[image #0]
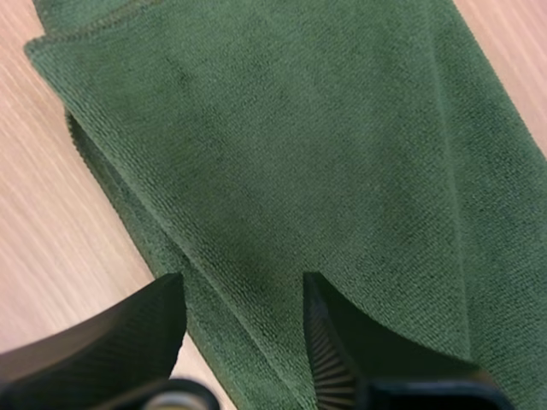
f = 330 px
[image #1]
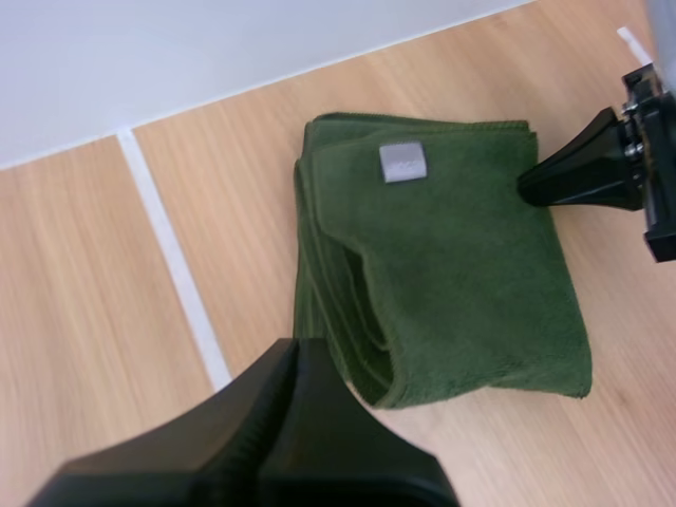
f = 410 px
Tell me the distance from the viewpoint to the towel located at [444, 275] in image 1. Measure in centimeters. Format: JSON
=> {"value_cm": 27.3}
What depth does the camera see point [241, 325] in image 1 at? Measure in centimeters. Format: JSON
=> {"value_cm": 27.2}
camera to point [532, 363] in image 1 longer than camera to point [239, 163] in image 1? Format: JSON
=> {"value": false}
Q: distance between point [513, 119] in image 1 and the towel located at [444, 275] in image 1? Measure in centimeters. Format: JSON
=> {"value_cm": 16.1}
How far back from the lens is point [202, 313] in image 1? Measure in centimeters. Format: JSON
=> {"value_cm": 27.2}
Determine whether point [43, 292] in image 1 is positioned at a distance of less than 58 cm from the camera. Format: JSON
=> {"value": true}
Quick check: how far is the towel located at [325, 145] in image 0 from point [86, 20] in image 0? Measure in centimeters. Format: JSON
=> {"value_cm": 12.8}
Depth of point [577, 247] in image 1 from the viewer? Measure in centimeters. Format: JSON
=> {"value_cm": 31.2}
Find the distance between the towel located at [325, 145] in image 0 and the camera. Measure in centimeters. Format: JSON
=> {"value_cm": 15.9}
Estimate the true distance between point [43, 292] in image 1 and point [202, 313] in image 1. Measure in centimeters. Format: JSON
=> {"value_cm": 10.3}
